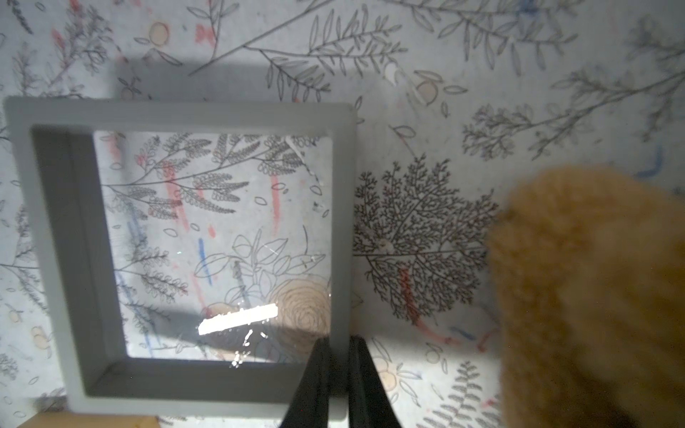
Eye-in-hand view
Along the camera's viewing axis, pixel column 606, row 33 is 3 inches out.
The distance from the camera to pixel column 447, row 397 is 4 inches.
Seen from the camera, of pixel column 358, row 189 and pixel column 227, row 327 the further one is pixel column 227, row 327.
Seen from the camera, pixel column 270, row 42 lies at a depth of 4 inches.
The vector from pixel column 572, row 79 to pixel column 227, row 327 has a length of 7 inches.
Seen from the camera, pixel column 473, row 166 lies at a depth of 3 inches.
